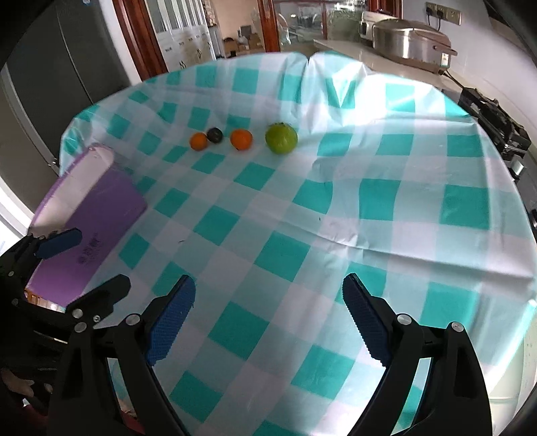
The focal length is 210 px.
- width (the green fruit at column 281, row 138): 0.06 metres
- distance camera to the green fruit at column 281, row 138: 0.35 metres
